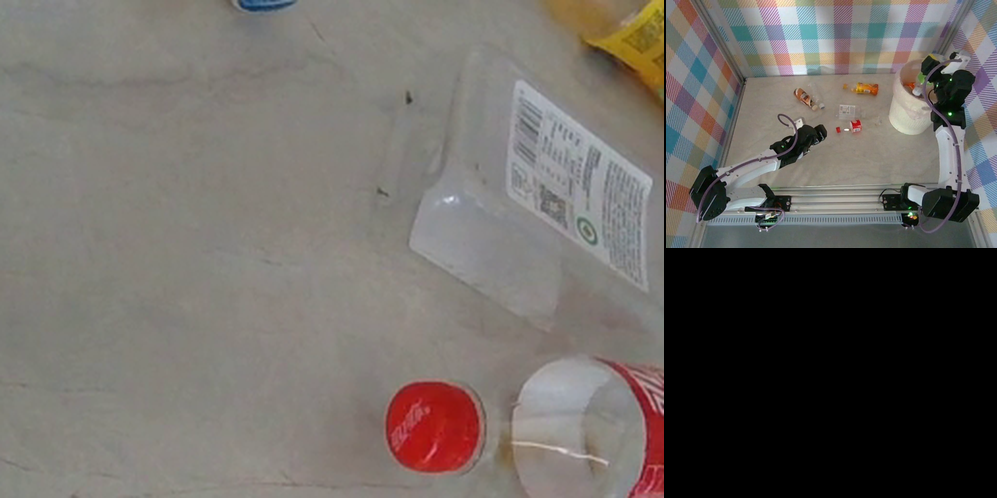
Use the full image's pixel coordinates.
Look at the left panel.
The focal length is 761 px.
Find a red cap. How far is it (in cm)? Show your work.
Location: (437, 425)
Endpoints: (384, 427), (485, 427)
Apparent size = 485 − 384 = 101 px
Real size ≈ 3.2 cm
Depth = focal length × real size / apparent size = 761 × 3.2 / 101 = 24.1 cm
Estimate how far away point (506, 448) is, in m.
0.310
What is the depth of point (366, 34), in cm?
34.3
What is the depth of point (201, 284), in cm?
26.2
